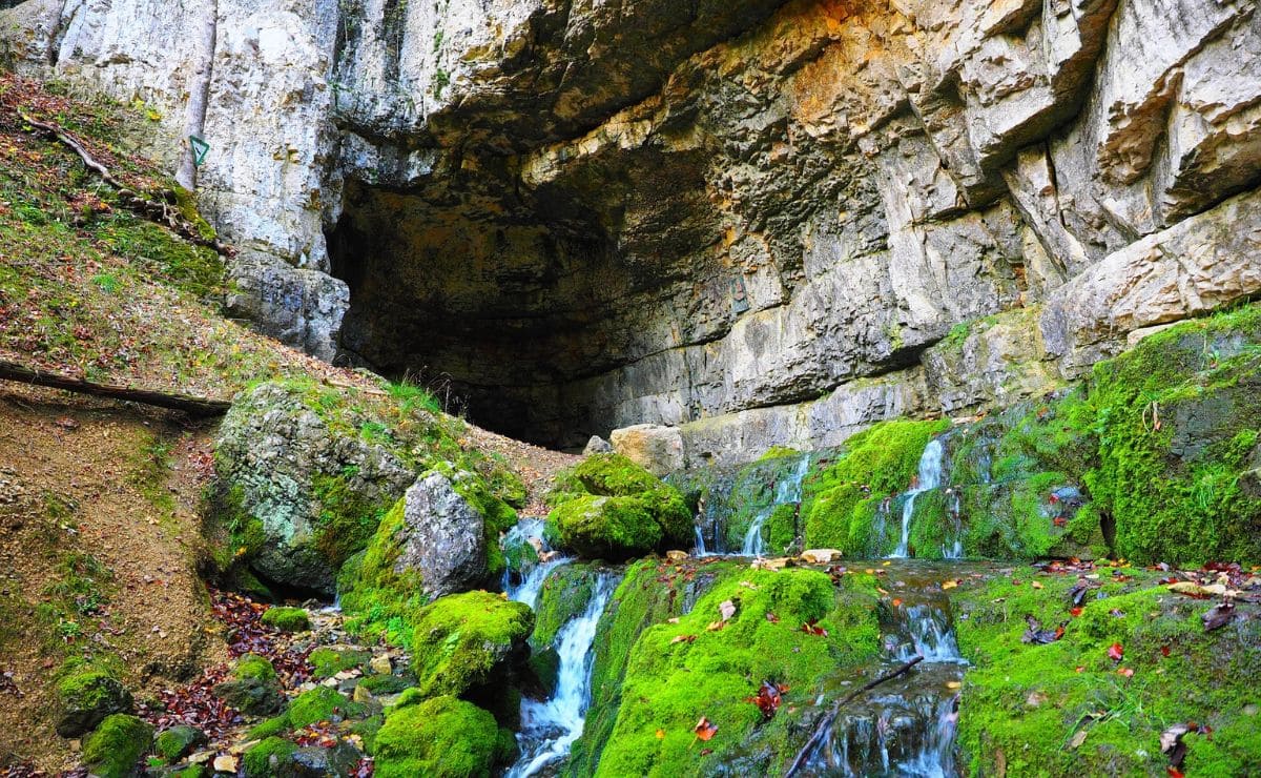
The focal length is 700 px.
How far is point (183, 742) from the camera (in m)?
5.059
